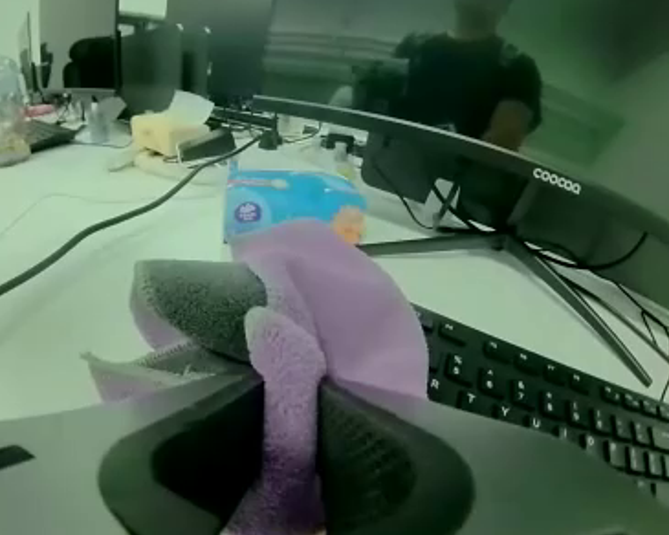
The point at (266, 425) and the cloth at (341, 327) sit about 4.9cm from each other.
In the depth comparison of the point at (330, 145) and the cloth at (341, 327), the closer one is the cloth at (341, 327).
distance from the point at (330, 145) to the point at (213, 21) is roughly 62.1cm
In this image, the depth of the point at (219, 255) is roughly 22.4cm.
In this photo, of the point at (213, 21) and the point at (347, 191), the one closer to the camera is the point at (347, 191).
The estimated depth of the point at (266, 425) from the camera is 9.8cm.
